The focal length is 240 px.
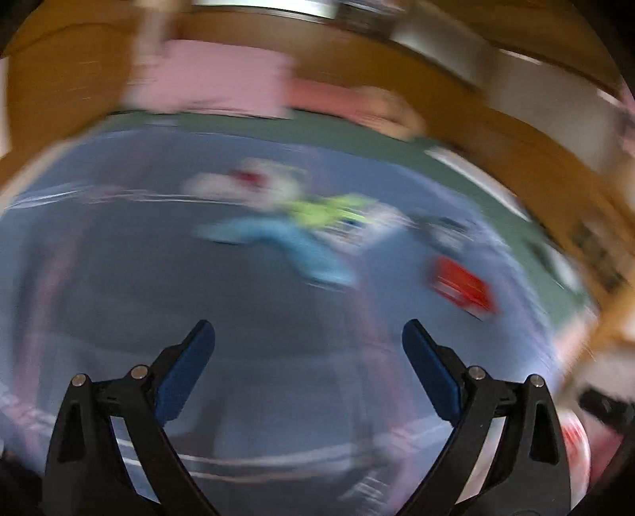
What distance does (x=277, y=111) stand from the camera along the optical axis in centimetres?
70.8

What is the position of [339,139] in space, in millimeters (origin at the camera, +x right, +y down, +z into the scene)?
(95, -342, 661)

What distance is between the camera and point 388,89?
3.733ft

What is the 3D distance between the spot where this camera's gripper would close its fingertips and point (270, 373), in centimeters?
7.5

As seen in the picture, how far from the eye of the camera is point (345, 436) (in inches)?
5.66

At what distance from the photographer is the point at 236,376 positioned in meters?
0.162

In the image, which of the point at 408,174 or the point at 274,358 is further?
the point at 408,174

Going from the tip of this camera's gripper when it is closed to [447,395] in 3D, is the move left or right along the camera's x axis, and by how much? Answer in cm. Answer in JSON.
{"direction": "right", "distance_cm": 4.8}

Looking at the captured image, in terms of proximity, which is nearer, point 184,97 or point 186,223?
point 186,223

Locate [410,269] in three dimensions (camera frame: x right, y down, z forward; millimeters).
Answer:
(135, 18, 301)

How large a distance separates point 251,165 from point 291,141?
0.311m

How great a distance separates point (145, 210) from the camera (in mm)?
266

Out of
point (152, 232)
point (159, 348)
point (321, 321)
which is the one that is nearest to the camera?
point (159, 348)

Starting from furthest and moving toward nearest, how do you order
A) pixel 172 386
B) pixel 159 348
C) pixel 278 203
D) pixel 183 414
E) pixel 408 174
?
1. pixel 408 174
2. pixel 278 203
3. pixel 159 348
4. pixel 183 414
5. pixel 172 386

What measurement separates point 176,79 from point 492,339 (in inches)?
39.74

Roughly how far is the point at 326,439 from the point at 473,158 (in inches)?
71.94

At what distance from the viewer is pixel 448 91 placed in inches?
44.47

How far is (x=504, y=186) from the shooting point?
1068 millimetres

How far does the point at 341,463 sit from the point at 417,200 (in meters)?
0.477

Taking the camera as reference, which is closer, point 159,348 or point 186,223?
point 159,348

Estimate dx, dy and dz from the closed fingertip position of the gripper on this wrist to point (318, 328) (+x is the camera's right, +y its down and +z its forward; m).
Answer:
(0.010, 0.031, 0.081)

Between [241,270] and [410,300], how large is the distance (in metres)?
0.189

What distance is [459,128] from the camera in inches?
52.08

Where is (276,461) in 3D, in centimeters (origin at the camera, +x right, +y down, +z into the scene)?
(-2.1, 14.0, 12.1)

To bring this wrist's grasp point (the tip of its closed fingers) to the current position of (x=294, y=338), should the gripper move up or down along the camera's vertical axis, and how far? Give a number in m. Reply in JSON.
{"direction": "down", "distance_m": 0.036}

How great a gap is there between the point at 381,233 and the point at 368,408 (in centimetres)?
24.5

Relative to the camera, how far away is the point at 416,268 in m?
0.305
